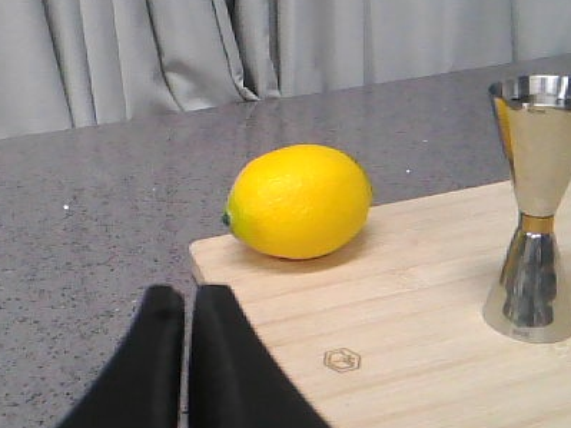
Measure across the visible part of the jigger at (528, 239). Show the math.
Real span ≈ 12.3 cm
Edge pixels: (515, 338), (550, 74)
Span in pixels = sqrt((550 - 515)^2 + (338 - 74)^2) = 266 px
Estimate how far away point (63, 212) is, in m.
0.55
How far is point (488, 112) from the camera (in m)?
0.69
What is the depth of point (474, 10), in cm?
81.6
